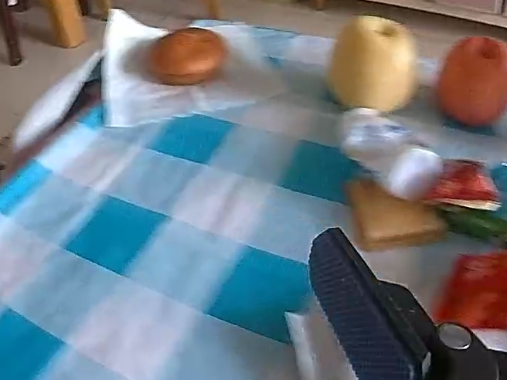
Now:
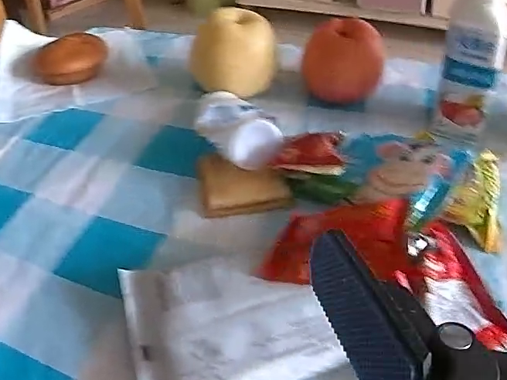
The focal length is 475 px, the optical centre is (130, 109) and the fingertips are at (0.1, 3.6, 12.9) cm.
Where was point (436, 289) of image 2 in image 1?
out of view
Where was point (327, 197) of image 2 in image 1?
[479, 232]
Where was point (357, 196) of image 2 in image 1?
out of view
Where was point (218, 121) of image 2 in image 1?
[369, 143]
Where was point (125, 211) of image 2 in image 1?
[277, 240]
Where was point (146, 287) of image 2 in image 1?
[320, 334]
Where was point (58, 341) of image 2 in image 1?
out of view
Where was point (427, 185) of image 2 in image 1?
out of view
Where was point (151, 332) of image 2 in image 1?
out of view
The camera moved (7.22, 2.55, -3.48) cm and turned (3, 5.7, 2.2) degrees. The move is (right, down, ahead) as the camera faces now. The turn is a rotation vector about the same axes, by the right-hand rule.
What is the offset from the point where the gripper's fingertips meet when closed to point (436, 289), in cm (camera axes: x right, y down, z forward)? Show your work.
In image 1: out of view, so can't triangulate
Depth: about 20.0 cm
Right of the camera: about 16.2 cm
Down from the camera: about 9.6 cm
From the fingertips = (right, down, depth) - fingertips = (16.2, 9.6, 20.0) - (0.1, 3.6, 12.9) = (16.1, 6.0, 7.1) cm
Between the fingers? no
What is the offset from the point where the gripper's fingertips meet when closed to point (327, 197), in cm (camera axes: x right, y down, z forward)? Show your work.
In image 1: (479, 232)
Lens distortion: too large to triangulate
Depth: about 28.0 cm
Right of the camera: about 12.5 cm
Down from the camera: about 5.6 cm
From the fingertips = (right, down, depth) - fingertips = (12.5, 5.6, 28.0) - (0.1, 3.6, 12.9) = (12.4, 2.0, 15.1) cm
Between the fingers? no
